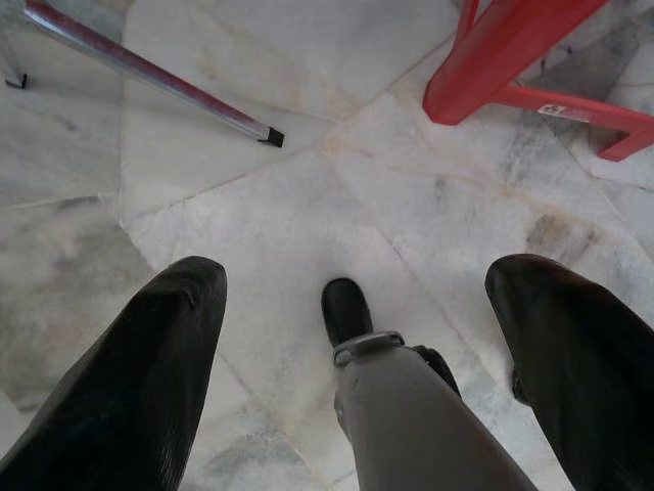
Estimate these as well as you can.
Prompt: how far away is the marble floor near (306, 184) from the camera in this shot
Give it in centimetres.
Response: about 64.9 cm

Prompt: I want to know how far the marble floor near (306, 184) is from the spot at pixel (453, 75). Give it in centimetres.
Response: about 25.9 cm

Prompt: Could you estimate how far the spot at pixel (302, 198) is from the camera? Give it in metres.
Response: about 0.649 m

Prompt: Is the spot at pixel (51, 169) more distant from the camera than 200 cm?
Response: no

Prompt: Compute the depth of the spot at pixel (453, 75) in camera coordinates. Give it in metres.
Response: about 0.543 m

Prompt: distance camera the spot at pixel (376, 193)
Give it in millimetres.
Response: about 651 mm

